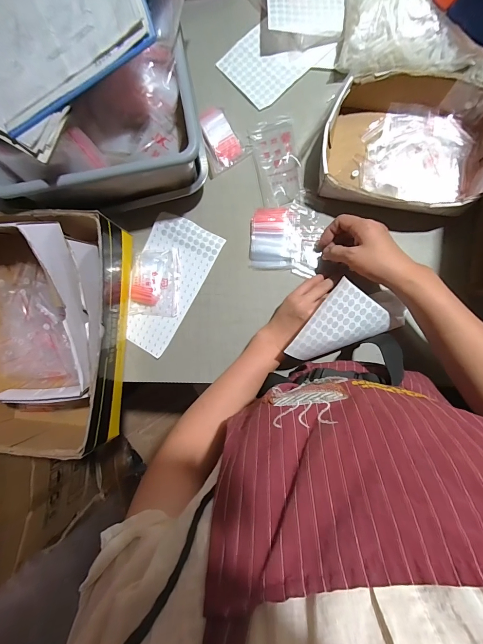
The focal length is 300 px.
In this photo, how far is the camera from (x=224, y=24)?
52.6 centimetres

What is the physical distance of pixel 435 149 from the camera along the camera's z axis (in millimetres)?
447

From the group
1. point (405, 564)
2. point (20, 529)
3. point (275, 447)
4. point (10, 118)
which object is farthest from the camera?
point (20, 529)

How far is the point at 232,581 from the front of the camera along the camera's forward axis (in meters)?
0.174

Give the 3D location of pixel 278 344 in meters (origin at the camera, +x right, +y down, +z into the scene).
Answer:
(0.055, 0.033, 0.437)

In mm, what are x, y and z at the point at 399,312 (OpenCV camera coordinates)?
(248, -14, 467)

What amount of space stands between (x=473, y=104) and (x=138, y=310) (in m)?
0.598

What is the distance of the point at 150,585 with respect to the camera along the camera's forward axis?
7.70 inches

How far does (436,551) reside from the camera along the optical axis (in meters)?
0.156

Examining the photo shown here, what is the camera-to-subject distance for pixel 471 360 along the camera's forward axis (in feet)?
1.136

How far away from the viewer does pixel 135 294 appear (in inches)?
20.10

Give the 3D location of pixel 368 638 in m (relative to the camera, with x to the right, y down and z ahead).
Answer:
(0.064, 0.158, 0.149)

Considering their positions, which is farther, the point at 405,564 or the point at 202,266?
the point at 202,266

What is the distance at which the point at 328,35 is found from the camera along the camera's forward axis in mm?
483

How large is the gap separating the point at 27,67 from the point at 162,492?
0.515 metres

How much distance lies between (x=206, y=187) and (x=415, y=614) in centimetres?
54.8

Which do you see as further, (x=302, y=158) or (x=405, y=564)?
(x=302, y=158)

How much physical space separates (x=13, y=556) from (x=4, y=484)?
175 millimetres

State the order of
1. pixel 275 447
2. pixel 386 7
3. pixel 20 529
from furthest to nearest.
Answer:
pixel 20 529, pixel 386 7, pixel 275 447

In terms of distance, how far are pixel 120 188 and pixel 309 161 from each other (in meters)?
0.312

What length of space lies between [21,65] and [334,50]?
0.464 meters

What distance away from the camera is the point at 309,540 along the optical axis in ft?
0.584

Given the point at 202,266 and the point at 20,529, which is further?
the point at 20,529
